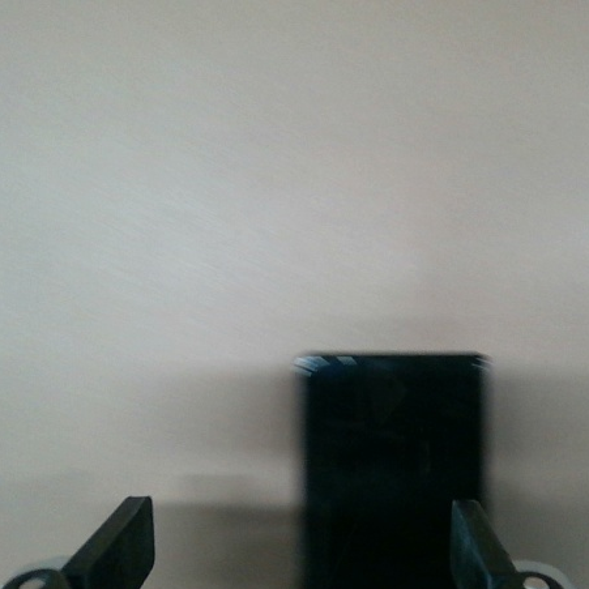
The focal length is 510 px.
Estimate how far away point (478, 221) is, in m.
0.200
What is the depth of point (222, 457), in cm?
19.5
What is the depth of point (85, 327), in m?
0.192
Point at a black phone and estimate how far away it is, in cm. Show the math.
Position in the image: (393, 423)
Opposite edges: (304, 490), (485, 490)
Size in the image = 485 - 304 = 181 px
Real size ~ 6.1 cm
Depth = focal length * real size / size in the image = 510 * 6.1 / 181 = 17.2 cm
